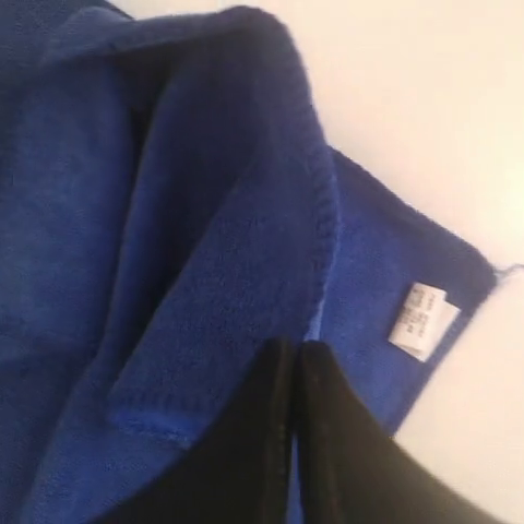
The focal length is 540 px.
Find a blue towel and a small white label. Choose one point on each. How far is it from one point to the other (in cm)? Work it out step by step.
Blue towel: pixel (155, 212), depth ≈ 19.3 cm
Small white label: pixel (427, 317), depth ≈ 21.1 cm
Gap across the image ≈ 10.9 cm
Depth gap = 21.1 - 19.3 = 1.8 cm
Straight-line distance = √(gap across the image² + depth gap²) = √(10.9² + 1.8²) = 11.0 cm
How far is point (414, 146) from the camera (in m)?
0.219
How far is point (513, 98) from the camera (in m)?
0.225
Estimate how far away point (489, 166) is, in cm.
22.2
